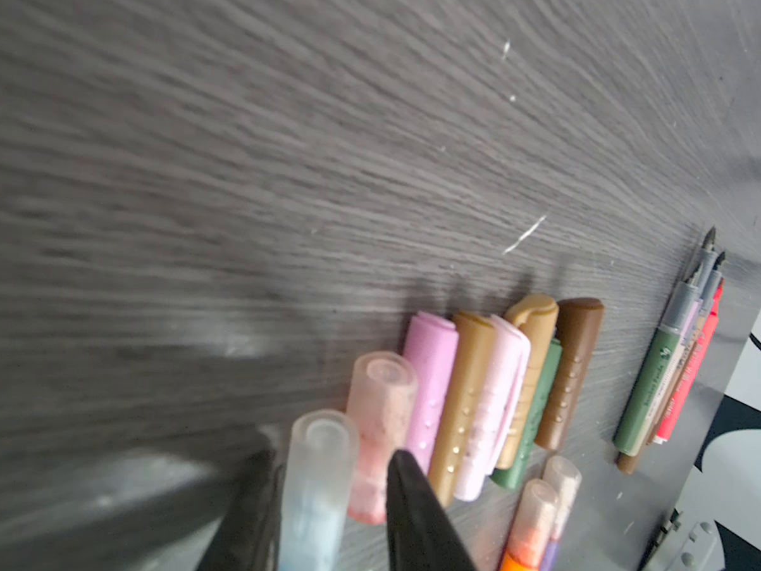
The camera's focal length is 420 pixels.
Along the approach vector, what's the offset from the TCP to the red pen near (714, 317)? Answer in a sentence. Answer: That'd be 0.184 meters.
gap between jaw tips and the pale translucent pen cap near (322, 459)? Tell me briefly. Answer: Close to 0.007 meters.
How long is a straight line from the fingertips to the orange pen near (537, 507)? Tell me briefly. Answer: My estimate: 0.162 meters.
Looking at the image, how far left or right of the fingertips is the red pen near (714, 317)? Tell me briefly. Answer: About 0.280 meters to the right.
